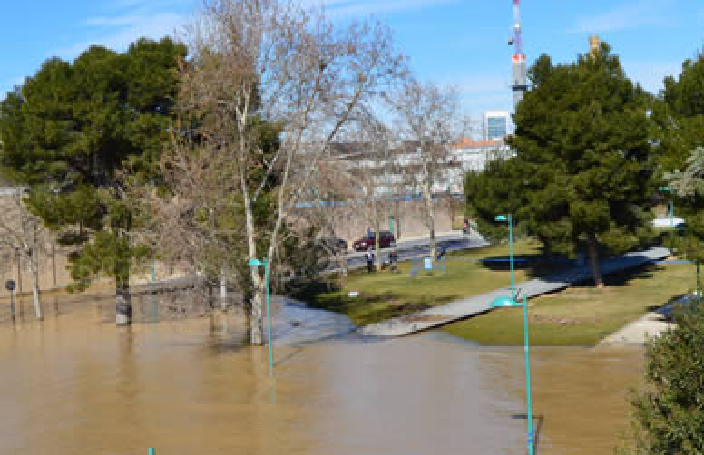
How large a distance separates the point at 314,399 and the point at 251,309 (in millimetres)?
12028

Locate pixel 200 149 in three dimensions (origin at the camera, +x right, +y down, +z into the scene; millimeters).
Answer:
(-4867, -2516, 33747)

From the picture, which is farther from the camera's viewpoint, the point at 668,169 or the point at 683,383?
the point at 668,169

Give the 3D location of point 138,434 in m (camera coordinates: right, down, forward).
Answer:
(-4.28, 4.16, 20.72)

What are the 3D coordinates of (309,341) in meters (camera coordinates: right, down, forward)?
(-1.37, 3.68, 33.92)

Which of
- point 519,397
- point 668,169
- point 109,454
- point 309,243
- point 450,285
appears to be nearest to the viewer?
point 109,454

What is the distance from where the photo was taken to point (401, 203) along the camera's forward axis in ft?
258

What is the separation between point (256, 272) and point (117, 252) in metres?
8.66

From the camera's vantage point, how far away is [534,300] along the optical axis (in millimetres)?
40281

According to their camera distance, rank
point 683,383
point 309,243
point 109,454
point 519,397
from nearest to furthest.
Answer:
point 683,383
point 109,454
point 519,397
point 309,243

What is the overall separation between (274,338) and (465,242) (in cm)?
4078

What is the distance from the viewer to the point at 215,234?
32.9 m

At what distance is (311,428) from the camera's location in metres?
20.7

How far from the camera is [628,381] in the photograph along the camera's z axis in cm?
2442

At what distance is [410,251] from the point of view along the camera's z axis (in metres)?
67.9

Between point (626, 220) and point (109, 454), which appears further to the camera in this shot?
point (626, 220)

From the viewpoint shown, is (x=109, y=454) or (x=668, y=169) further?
(x=668, y=169)

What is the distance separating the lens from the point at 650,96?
142ft

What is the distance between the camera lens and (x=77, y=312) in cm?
4719

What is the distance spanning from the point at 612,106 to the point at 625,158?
2122 millimetres

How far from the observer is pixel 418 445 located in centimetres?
1892

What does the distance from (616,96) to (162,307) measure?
2002 centimetres

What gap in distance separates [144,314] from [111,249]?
7.16 m
